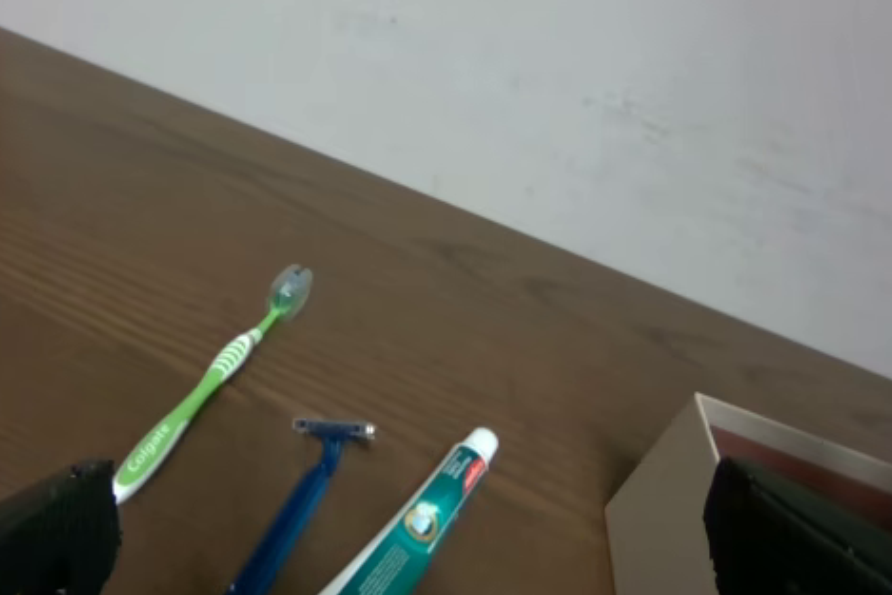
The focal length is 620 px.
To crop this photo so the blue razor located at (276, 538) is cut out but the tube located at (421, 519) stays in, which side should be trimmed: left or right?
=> left
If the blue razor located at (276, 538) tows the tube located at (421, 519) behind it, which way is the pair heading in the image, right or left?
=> left
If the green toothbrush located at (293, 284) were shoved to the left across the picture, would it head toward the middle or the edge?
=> the edge
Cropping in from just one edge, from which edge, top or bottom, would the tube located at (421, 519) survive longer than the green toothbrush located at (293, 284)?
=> top
